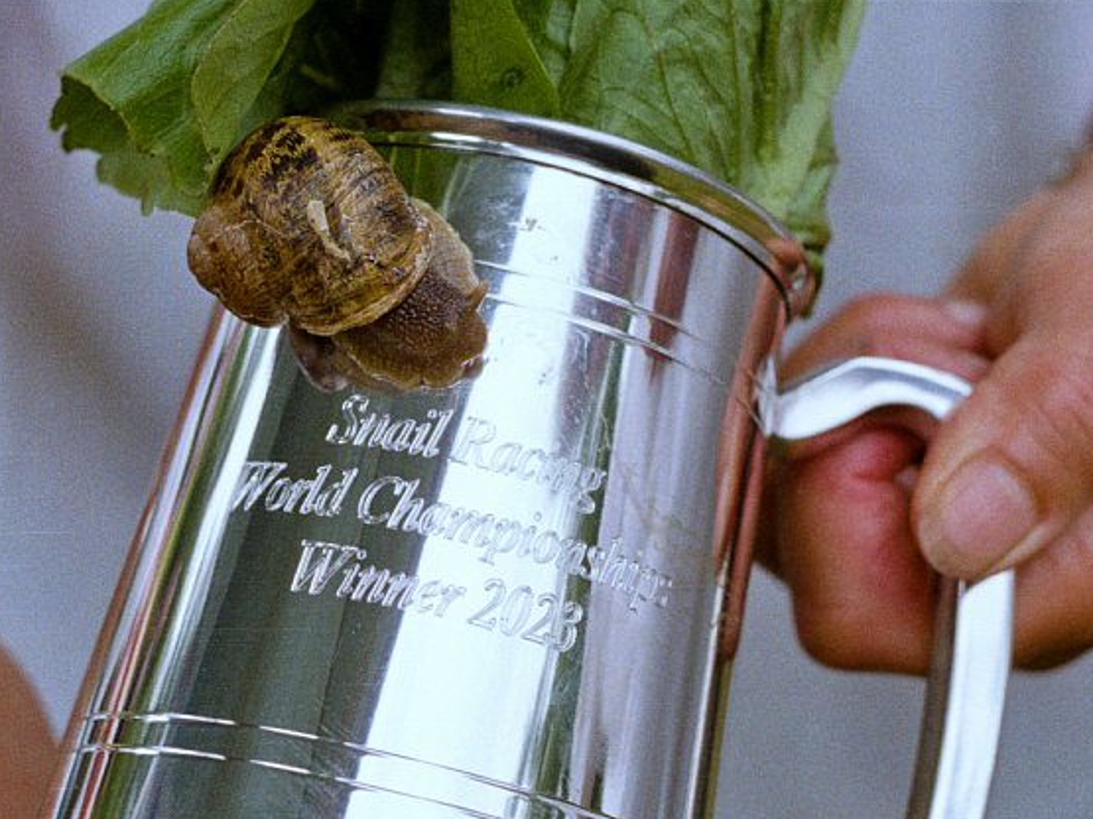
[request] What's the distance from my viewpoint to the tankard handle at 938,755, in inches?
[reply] 14.3 inches.
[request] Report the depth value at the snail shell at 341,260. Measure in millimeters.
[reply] 330 millimeters.
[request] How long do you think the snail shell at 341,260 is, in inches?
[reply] 1.5 inches.
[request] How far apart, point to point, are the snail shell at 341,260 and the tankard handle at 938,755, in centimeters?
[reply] 10.1 centimeters.
